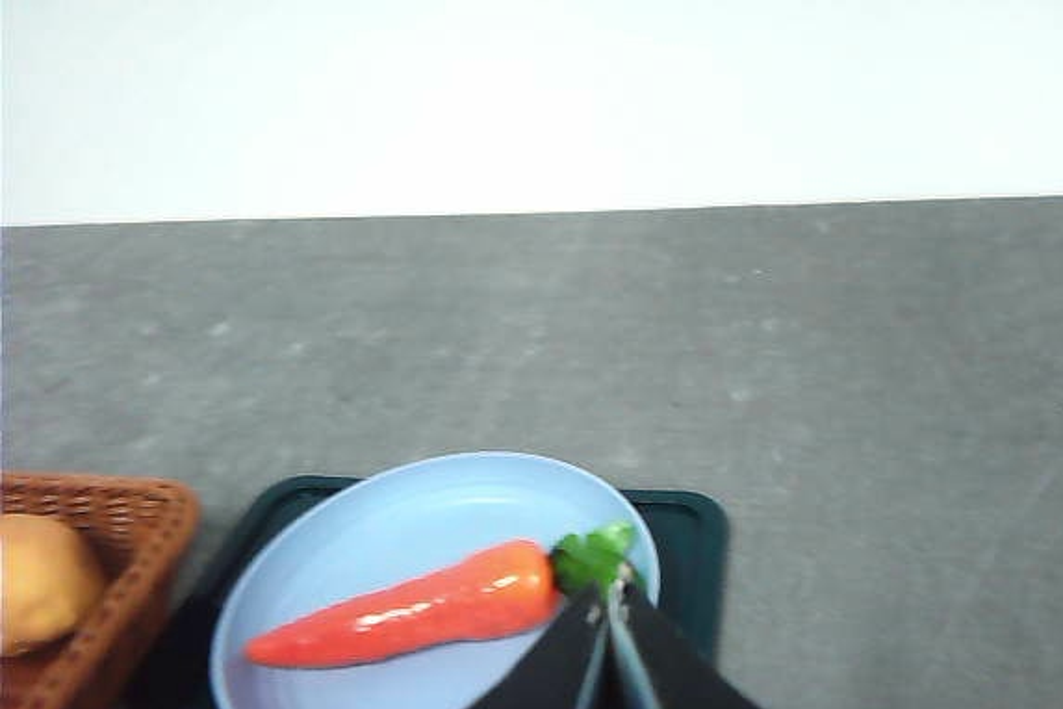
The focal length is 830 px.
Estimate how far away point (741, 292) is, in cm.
62.2
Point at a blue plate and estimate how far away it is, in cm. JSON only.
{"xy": [410, 520], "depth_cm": 44.6}
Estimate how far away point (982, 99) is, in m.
0.650
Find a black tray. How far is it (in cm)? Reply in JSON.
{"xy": [171, 696], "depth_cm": 38.1}
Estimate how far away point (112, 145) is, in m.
0.790
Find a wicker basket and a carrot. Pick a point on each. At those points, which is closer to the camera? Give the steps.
Wicker basket: at (138, 520), depth ≈ 40.8 cm
Carrot: at (492, 594), depth ≈ 36.4 cm
Depths: 36.4 < 40.8
Closer to the camera: carrot
